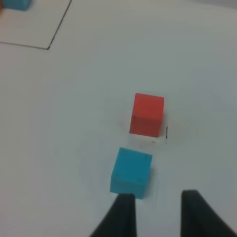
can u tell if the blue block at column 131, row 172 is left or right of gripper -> Left.
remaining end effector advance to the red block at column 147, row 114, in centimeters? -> 28.2 centimeters.
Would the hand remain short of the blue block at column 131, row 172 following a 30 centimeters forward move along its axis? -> No.
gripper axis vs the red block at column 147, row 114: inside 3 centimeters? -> No.
